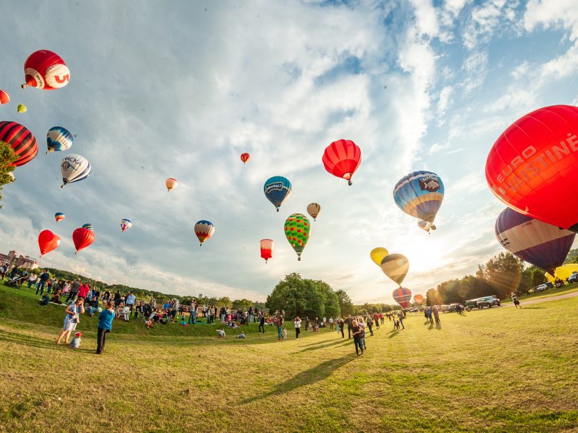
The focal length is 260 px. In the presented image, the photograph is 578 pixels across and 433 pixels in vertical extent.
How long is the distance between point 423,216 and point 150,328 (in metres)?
25.7

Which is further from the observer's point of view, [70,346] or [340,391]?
[70,346]

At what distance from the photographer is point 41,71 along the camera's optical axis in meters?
17.4

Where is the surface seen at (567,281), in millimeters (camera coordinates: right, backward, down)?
(51739, -48558, 12048)

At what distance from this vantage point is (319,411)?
20.3 ft

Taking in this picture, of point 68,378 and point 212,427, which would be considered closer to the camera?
point 212,427

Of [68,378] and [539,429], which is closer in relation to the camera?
[539,429]

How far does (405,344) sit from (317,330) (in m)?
19.5

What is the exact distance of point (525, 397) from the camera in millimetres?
5959

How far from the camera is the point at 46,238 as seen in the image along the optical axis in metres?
25.8

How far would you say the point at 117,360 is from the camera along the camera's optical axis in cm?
924

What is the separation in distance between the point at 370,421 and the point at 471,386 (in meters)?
3.35

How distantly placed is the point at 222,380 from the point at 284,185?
21846mm

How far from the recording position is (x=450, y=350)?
11449 mm

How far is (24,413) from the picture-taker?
502cm

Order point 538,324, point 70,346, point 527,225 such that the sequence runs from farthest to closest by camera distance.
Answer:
point 527,225 > point 538,324 > point 70,346

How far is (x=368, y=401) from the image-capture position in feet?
21.9

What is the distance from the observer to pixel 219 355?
11942 millimetres

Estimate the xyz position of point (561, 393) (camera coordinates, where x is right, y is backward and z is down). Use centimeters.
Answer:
(602, -578, 391)

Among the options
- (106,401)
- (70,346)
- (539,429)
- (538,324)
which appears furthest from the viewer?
(538,324)

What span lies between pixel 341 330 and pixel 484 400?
56.8ft

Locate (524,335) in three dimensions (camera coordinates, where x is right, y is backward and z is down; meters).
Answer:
(10.75, -11.94, 5.43)

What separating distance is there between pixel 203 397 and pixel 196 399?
0.73 feet
